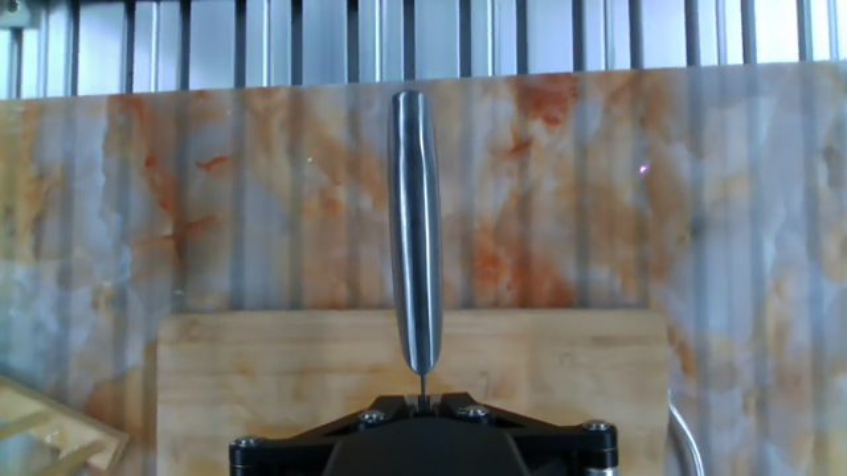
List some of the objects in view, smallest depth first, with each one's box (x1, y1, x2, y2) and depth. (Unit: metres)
wooden rack: [0, 377, 128, 476], 0.390 m
wooden cutting board: [156, 309, 668, 476], 0.390 m

